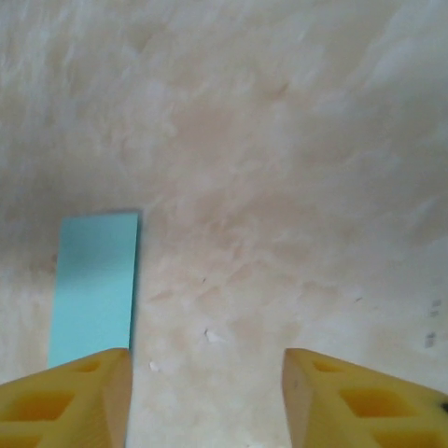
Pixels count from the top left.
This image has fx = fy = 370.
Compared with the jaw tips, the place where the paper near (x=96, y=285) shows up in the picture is higher.
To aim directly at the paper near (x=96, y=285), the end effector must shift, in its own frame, down.
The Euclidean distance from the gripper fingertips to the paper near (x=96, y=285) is 213 mm.
